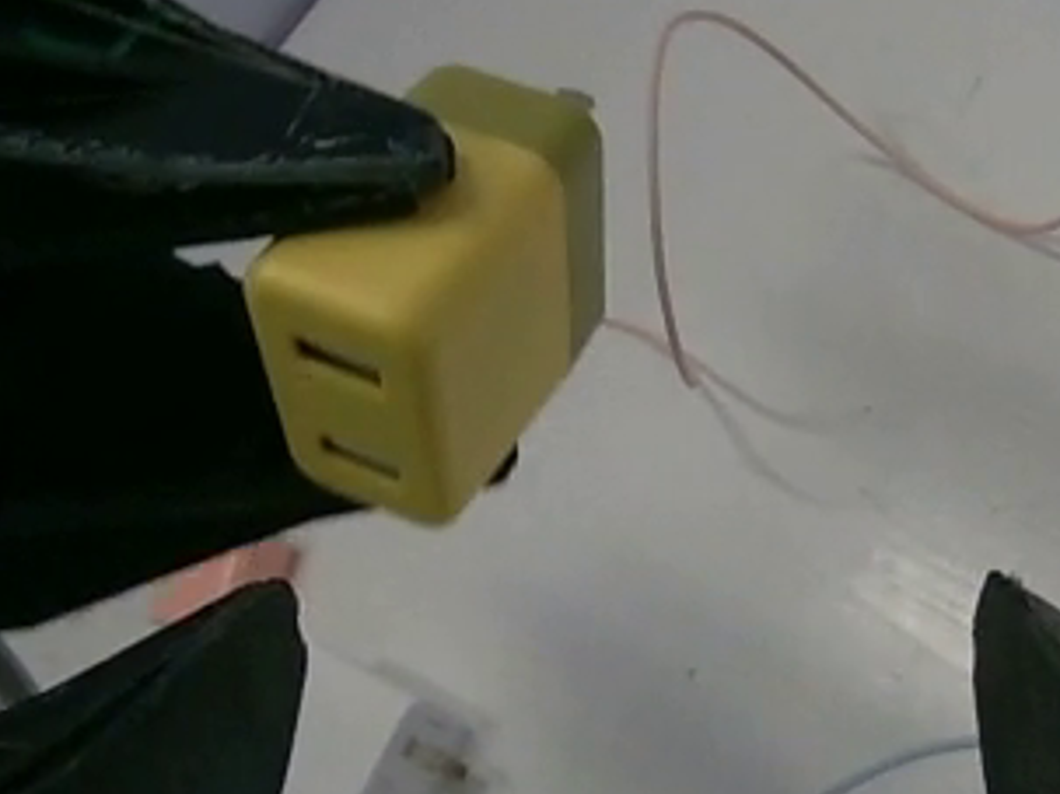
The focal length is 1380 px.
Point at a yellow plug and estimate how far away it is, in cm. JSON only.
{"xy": [421, 334], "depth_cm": 15.2}
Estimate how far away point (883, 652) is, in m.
0.396
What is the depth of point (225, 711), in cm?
12.6
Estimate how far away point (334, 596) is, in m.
0.506
